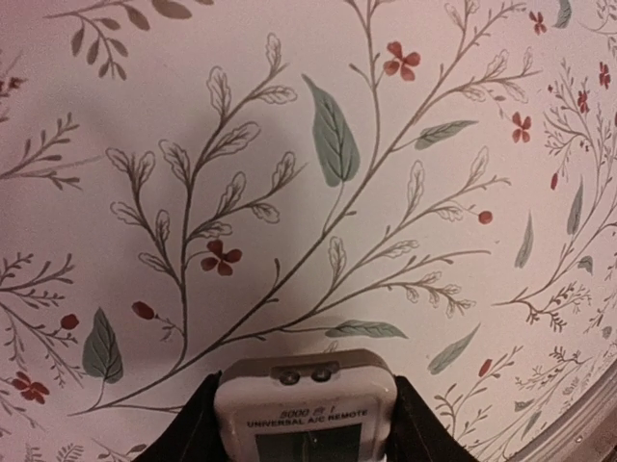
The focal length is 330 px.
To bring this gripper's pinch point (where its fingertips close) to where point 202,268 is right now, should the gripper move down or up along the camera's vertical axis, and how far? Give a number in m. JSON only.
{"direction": "up", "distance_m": 0.039}

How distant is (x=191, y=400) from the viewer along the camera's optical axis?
0.235ft

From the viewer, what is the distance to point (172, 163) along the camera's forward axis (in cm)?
9.0

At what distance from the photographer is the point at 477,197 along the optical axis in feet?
0.380

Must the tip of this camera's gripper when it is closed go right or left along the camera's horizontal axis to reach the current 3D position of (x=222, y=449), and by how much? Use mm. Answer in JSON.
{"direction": "left", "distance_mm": 23}

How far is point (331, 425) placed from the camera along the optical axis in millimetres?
67

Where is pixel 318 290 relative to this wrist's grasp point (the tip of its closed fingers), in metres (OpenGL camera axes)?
(0.004, 0.030, -0.016)

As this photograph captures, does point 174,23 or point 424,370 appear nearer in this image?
point 174,23

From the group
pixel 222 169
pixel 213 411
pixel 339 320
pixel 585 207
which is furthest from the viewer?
pixel 585 207

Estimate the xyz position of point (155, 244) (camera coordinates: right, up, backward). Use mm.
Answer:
(-46, -6, -94)

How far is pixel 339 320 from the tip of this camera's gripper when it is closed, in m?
0.030

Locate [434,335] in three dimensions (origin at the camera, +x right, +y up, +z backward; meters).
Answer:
(0.055, -0.047, -0.128)

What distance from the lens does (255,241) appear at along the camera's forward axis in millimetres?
101

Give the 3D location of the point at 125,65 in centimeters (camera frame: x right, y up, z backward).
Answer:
(-5.3, 4.7, -7.9)

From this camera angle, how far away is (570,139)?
0.401 ft

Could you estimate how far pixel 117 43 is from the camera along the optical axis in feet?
0.251

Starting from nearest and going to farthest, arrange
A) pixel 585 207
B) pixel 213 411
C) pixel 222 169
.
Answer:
pixel 213 411, pixel 222 169, pixel 585 207

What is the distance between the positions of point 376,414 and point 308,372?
0.020 metres

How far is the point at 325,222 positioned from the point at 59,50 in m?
0.104

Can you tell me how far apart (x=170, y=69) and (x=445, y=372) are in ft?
0.544

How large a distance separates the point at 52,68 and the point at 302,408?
0.398ft

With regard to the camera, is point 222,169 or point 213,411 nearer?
point 213,411

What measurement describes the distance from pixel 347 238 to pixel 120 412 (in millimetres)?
116

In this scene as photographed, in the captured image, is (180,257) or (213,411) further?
(180,257)

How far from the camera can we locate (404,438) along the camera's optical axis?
0.066m

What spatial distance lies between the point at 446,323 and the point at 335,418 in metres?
0.078

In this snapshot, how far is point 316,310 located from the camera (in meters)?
0.112
